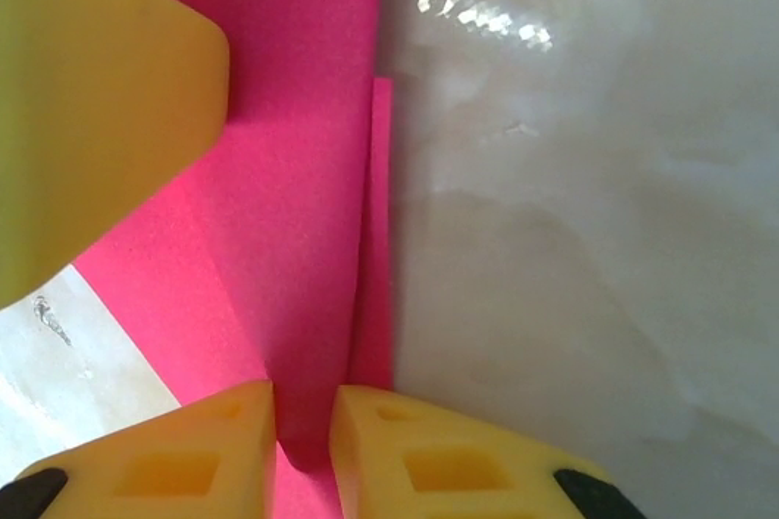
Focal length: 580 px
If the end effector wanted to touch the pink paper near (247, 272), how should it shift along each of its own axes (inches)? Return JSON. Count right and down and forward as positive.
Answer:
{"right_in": -0.4, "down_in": -0.8, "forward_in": 0.4}
